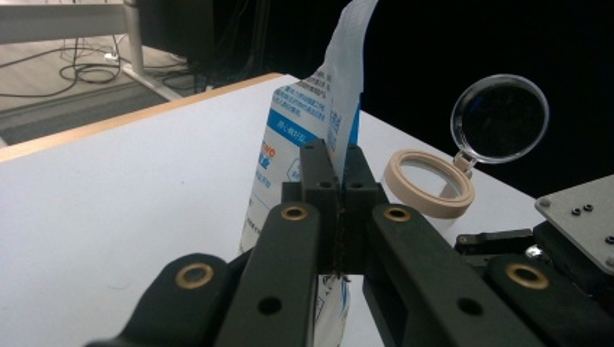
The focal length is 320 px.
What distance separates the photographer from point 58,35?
4.567 ft

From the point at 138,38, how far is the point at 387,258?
2084mm

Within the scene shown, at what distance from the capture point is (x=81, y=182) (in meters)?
0.309

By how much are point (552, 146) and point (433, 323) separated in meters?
1.379

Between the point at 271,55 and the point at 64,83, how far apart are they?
1.114 metres

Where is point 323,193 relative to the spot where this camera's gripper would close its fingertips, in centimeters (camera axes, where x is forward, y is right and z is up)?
(-2.6, -0.5, -0.3)

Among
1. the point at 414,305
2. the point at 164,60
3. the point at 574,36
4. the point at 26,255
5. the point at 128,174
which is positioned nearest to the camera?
the point at 414,305

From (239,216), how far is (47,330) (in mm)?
166

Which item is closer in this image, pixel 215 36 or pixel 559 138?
pixel 559 138

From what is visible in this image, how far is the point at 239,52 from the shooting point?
176.8cm

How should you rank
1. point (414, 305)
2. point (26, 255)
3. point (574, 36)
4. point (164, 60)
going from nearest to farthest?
point (414, 305) → point (26, 255) → point (574, 36) → point (164, 60)

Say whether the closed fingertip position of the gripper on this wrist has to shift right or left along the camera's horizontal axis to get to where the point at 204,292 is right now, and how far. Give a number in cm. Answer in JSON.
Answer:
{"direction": "left", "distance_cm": 2.8}

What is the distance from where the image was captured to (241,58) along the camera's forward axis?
177.7cm

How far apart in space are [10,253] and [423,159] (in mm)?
359

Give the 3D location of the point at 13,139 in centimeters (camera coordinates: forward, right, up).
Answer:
(126.0, -118.5, 13.7)

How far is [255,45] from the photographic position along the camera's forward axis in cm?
158.0

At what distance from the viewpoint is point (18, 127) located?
1314 millimetres

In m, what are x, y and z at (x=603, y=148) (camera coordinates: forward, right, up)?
(1.059, 1.004, 0.086)

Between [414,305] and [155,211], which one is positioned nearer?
[414,305]

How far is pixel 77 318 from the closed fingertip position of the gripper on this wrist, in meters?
0.221

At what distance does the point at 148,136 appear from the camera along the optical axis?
388 millimetres

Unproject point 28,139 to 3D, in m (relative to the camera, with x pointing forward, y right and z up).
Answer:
(1.280, -1.145, 0.139)

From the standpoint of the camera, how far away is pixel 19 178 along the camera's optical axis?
0.296 m

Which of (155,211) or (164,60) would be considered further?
(164,60)

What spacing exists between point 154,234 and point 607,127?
136.1cm

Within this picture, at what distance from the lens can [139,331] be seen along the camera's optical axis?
48 millimetres

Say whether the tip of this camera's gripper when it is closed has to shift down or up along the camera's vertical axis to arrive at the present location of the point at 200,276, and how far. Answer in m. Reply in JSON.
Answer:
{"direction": "down", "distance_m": 0.019}
